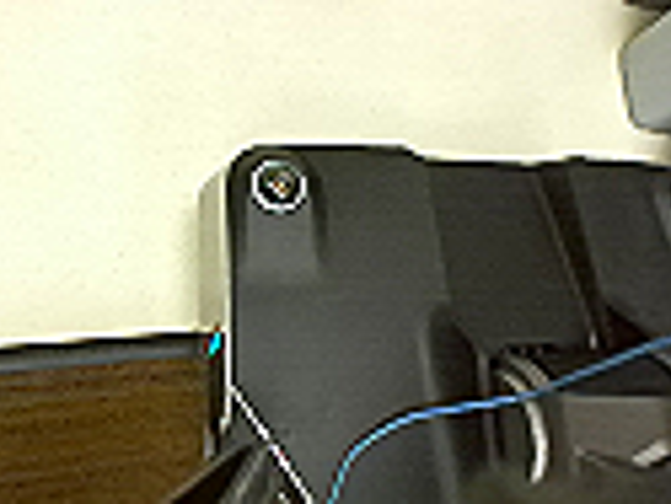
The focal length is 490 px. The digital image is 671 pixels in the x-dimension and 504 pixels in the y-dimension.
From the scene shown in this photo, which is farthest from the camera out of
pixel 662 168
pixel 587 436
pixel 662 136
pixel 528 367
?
pixel 662 136

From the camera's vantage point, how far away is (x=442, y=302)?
0.490 metres

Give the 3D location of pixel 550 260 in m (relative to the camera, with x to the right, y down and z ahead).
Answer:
(0.259, 0.010, 0.586)

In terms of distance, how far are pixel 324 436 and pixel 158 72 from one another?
61.7 centimetres

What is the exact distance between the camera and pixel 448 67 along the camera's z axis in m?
0.919

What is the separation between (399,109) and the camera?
87.3 centimetres

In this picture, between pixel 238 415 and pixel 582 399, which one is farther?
pixel 238 415

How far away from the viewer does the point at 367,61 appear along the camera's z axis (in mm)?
873

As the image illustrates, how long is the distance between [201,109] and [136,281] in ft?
0.935

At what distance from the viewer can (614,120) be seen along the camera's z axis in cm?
100.9

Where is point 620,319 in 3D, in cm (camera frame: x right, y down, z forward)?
(31.8, 7.5, 54.3)

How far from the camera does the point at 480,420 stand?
42.1 centimetres

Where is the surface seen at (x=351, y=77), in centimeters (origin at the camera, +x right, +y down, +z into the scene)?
(2.8, -30.8, 85.8)

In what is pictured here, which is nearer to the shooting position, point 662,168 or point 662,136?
point 662,168

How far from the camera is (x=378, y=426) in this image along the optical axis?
436 millimetres

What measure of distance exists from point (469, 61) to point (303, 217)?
63.1 centimetres

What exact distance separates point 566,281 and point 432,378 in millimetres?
235

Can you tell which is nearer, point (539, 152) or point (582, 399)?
point (582, 399)

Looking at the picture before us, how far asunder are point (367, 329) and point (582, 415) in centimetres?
19.3

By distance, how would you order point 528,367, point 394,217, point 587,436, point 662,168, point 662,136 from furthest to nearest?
point 662,136 → point 662,168 → point 394,217 → point 528,367 → point 587,436

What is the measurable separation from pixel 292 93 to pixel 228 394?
21.88 inches

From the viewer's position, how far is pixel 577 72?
1005 millimetres

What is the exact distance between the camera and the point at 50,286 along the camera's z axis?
673 mm
